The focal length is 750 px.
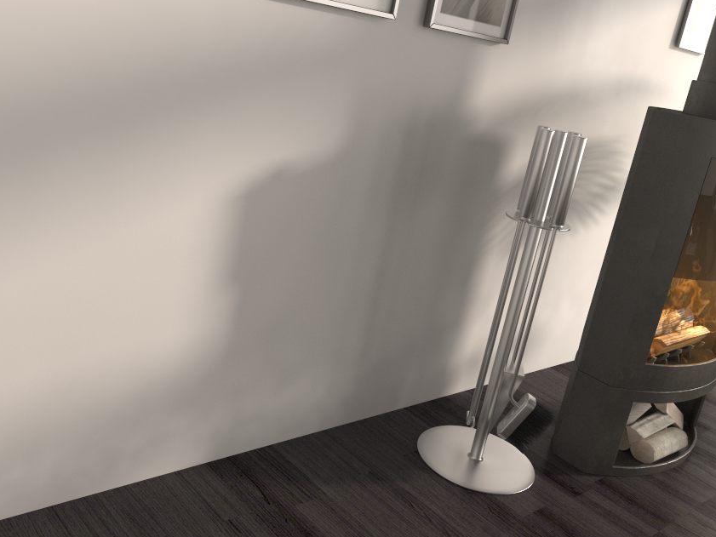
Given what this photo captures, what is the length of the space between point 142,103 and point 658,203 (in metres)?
1.59

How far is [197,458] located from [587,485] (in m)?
1.29

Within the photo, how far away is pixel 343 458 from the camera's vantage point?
2.43m

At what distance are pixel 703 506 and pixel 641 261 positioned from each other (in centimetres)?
87

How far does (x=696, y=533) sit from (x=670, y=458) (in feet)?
1.50

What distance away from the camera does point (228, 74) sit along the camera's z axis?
1835 millimetres

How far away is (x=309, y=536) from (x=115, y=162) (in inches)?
43.2

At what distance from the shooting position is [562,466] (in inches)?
105

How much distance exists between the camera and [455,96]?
242 centimetres

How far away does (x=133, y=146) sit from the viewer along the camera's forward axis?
5.69 feet

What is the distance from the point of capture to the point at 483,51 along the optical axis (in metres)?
2.43

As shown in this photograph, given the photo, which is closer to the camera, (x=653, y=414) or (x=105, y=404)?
(x=105, y=404)

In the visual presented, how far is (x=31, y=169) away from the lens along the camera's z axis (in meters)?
1.60

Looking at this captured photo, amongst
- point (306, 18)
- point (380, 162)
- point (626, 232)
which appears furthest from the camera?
point (626, 232)

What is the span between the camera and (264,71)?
74.8 inches

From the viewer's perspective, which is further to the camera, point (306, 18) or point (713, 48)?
point (713, 48)

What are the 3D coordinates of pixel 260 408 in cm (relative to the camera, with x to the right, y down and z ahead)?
(-30, 43, 233)

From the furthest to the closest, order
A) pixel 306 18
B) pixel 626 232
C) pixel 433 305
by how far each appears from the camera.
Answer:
pixel 433 305 → pixel 626 232 → pixel 306 18

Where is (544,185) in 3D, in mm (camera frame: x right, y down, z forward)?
(565, -251, 2295)

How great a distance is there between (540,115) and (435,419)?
1.18 m

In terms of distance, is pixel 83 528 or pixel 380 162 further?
pixel 380 162

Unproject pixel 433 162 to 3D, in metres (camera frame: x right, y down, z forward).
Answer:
(0.25, -0.35, 2.47)

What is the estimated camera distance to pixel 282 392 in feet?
7.78
